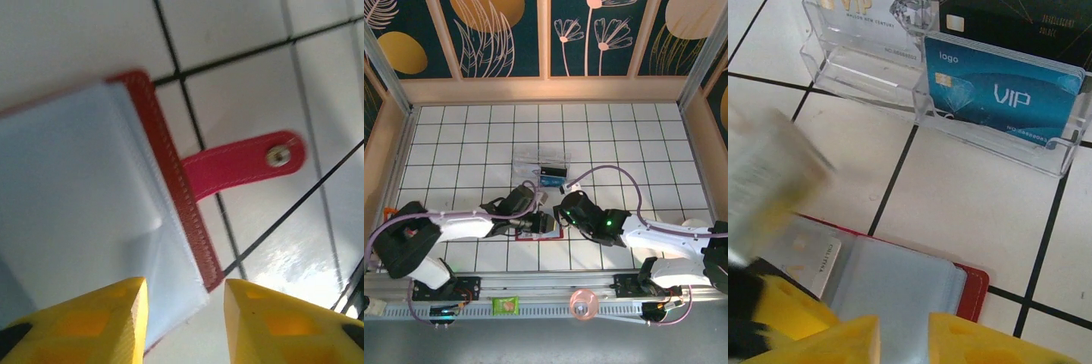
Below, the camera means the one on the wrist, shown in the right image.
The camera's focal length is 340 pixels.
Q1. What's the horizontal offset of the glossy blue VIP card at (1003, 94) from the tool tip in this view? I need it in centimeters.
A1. Should be 5.7 centimeters to the right.

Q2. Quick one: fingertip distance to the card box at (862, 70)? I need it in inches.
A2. Something like 8.7 inches.

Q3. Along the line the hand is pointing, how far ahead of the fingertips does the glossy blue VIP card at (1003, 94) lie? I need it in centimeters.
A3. Something like 12.8 centimeters.

